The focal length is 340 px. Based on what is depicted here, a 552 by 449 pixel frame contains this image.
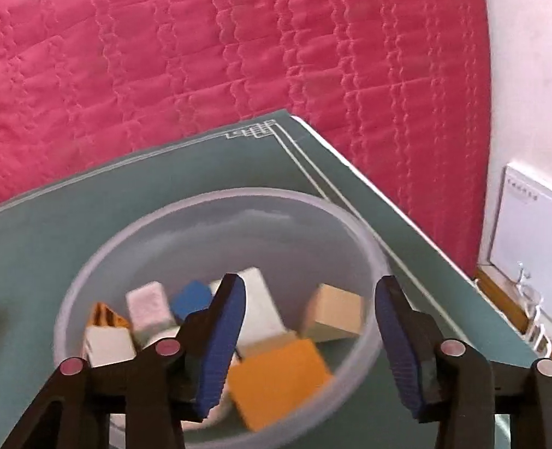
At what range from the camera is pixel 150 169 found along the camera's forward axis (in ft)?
1.55

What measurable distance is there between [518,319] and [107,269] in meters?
1.01

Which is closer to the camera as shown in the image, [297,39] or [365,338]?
[365,338]

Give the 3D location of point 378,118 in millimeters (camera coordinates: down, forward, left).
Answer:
(-204, 607, -197)

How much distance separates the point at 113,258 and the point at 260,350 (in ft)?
0.51

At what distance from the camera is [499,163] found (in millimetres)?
719

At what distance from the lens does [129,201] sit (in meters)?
0.40

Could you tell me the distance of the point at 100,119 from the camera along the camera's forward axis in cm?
50.9

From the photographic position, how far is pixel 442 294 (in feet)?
0.67

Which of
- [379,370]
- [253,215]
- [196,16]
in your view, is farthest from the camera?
[196,16]

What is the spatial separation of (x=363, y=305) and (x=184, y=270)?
0.486 feet

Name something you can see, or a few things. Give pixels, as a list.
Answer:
- clear bowl [271,230]

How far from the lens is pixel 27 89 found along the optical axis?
0.44m

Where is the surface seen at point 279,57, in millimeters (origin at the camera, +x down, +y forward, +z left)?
(-283, 524, -2)

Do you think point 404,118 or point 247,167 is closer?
point 247,167

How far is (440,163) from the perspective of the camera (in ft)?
2.27

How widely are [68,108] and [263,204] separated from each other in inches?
17.56

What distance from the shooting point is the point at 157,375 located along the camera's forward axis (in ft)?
0.23
